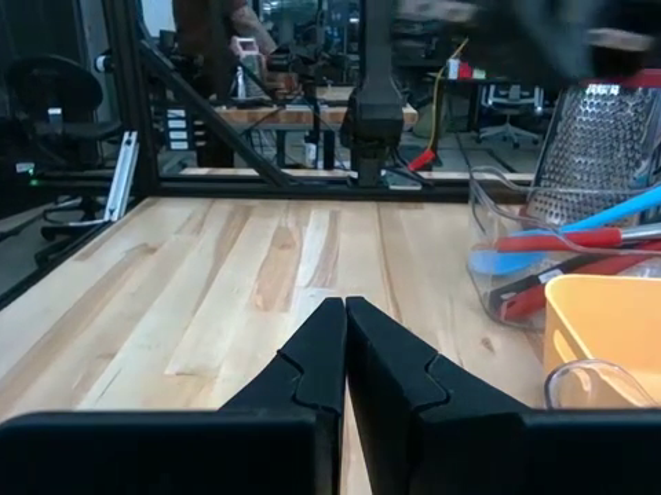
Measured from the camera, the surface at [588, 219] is 18.3 in away.
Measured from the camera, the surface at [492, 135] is 151.4 in away.
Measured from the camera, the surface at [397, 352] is 3.0 in away.
